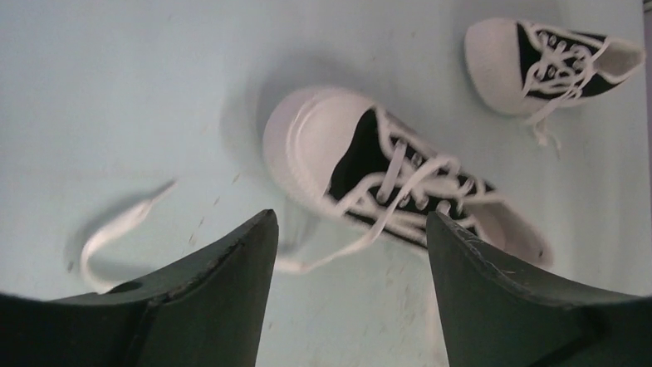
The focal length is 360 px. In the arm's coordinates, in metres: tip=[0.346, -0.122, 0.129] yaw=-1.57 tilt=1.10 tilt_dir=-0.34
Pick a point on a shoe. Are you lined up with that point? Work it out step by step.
Shoe: pixel (541, 66)
Spot straight below the gripper: (258, 218)
Offset right in the picture ≈ 0.281 m
Offset up in the picture ≈ 0.158 m
Picture right, in the arm's axes = (cos(yaw), sin(yaw)) = (cos(-1.57), sin(-1.57)) = (0.001, -1.000)
Picture up, in the arm's axes = (-sin(yaw), cos(yaw)) = (1.000, 0.001)
Move = offset right · picture right + offset up · picture up = 0.281 · (0.001, -1.000) + 0.158 · (1.000, 0.001) = (0.158, -0.281) m
Goal = tip + move = (0.346, -0.122) + (0.158, -0.281) = (0.504, -0.403) m
Distance to move = √(0.158² + (-0.281)²) = 0.322 m
Lined up (within 0.02 m)? 0.322 ≥ 0.02, so no
